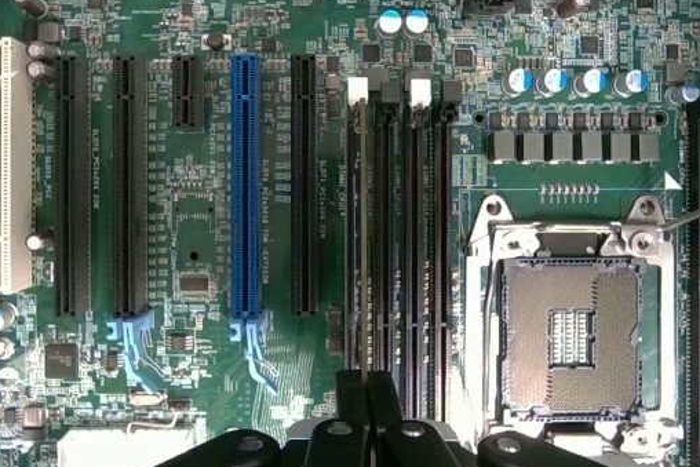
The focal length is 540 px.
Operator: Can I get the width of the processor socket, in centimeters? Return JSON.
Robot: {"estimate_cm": 4.8}
